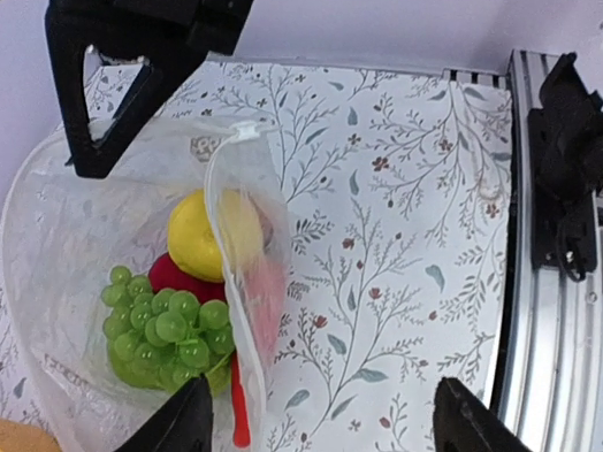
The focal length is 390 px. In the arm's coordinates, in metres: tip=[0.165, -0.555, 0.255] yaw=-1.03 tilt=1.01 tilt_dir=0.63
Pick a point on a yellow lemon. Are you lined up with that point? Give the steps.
Yellow lemon: at (195, 252)
Spot straight below the gripper: (362, 410)
Gap right in the picture ≈ -0.108 m
Gap up in the picture ≈ 0.103 m
Picture right, in the arm's axes = (cos(yaw), sin(yaw)) = (cos(-1.03), sin(-1.03)) = (0.515, -0.857)
Picture up, in the arm's axes = (-sin(yaw), cos(yaw)) = (0.857, 0.515)
Move = gap right · picture right + gap up · picture up = -0.108 · (0.515, -0.857) + 0.103 · (0.857, 0.515) = (0.033, 0.146) m
Goal = tip + move = (0.165, -0.555) + (0.033, 0.146) = (0.198, -0.409) m
Distance to move = √(0.033² + 0.146²) = 0.150 m
Lined up (within 0.02 m)? 0.150 ≥ 0.02, so no
